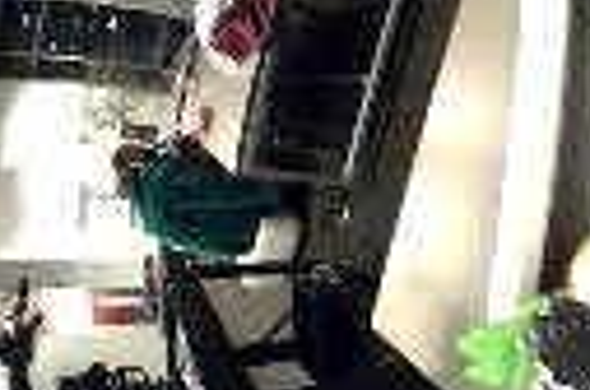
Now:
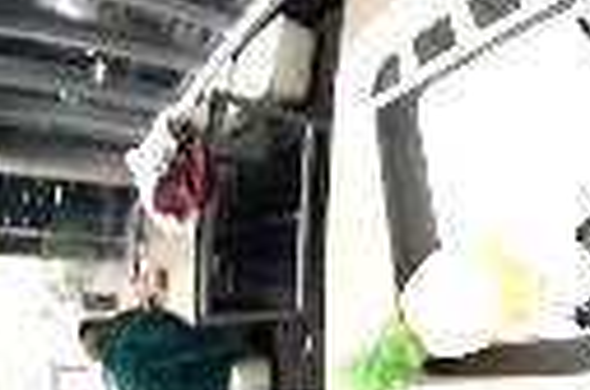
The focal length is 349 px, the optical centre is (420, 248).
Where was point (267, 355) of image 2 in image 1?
[299, 214]
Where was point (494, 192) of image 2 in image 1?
out of view
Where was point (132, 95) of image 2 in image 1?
out of view
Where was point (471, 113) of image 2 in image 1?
out of view
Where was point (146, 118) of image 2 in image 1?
out of view
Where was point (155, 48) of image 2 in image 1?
out of view
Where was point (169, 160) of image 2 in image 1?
out of view
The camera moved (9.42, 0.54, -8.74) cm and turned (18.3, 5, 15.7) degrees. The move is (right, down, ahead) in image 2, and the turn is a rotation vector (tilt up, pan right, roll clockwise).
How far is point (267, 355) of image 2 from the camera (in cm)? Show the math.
In image 1: (299, 214)
Lens distortion: too large to triangulate
Estimated depth ≈ 199.3 cm
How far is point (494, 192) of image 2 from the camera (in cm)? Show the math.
In image 1: out of view, so can't triangulate
Estimated depth ≈ 34.7 cm
